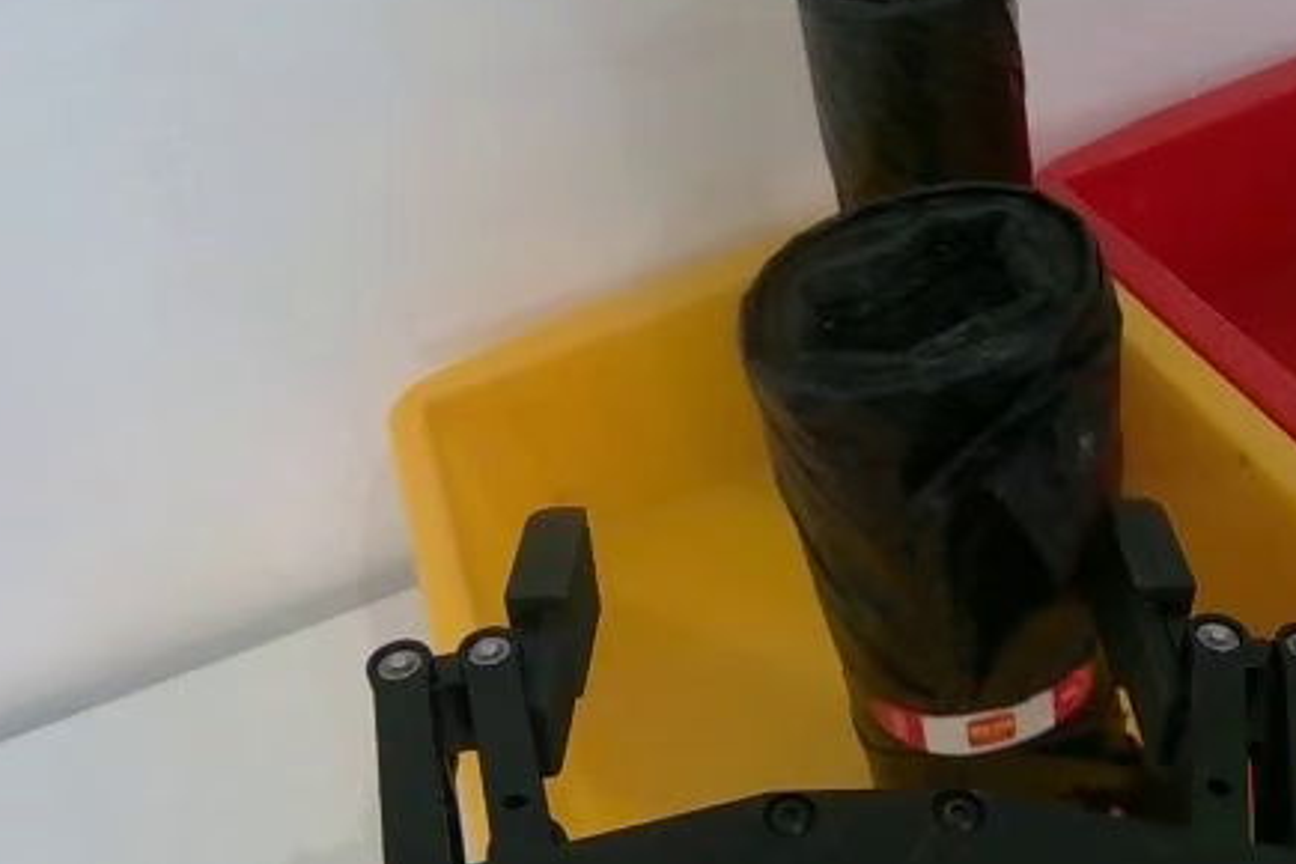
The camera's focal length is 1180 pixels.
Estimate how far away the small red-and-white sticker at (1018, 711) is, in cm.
18.6
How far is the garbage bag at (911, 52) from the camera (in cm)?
22.7
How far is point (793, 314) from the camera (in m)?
0.15
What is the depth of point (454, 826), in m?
0.13
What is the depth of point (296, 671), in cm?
33.7
